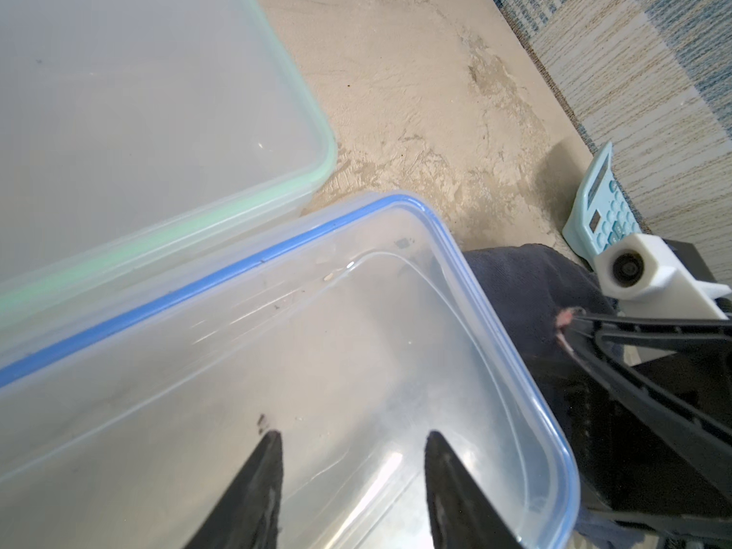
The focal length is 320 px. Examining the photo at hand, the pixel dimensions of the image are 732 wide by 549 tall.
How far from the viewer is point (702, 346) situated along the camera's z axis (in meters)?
0.16

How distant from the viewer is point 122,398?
0.441ft

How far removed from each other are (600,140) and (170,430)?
56.8cm

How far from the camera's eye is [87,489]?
0.12 meters

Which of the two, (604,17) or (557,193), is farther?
(604,17)

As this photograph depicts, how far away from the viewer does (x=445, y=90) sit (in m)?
0.30

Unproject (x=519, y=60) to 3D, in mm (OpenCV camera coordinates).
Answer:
(178, -234, 374)

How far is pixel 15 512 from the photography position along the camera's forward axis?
0.376ft

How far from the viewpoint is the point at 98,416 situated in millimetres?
130

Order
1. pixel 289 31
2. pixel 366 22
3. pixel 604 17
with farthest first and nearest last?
pixel 604 17, pixel 366 22, pixel 289 31

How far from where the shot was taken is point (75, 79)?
140mm

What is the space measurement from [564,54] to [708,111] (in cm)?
17.5

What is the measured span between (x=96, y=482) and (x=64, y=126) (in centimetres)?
14.0

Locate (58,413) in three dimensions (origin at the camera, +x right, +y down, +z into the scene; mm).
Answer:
(-120, 50, 124)

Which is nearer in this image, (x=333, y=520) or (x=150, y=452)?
(x=150, y=452)

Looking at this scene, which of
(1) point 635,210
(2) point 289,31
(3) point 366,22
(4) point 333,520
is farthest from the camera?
(1) point 635,210

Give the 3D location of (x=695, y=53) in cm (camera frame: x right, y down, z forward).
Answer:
(37.6, -23.7, 37.3)

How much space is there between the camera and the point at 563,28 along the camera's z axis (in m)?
0.43

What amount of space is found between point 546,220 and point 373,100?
0.20 meters

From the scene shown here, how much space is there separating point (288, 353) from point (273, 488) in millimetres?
99

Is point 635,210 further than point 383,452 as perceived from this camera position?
Yes

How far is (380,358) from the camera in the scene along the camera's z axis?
191 mm

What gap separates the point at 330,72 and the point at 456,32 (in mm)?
183
